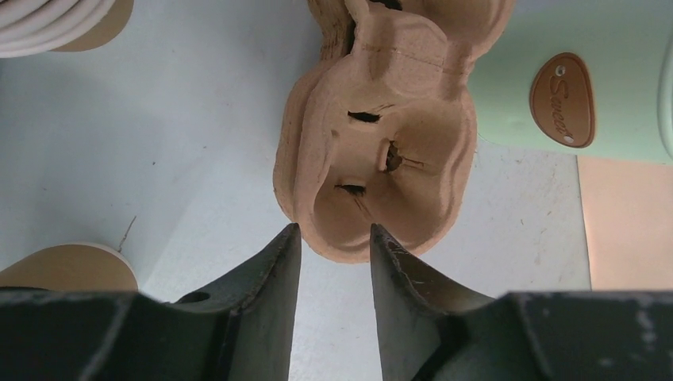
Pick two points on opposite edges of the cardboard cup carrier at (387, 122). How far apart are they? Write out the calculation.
Actual size ~ 10.6 cm
Edge pixels: (287, 102), (476, 141)
Size in the image = sqrt((476 - 287)**2 + (141 - 102)**2) = 193 px
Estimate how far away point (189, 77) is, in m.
0.201
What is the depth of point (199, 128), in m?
0.210
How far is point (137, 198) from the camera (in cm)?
20.7
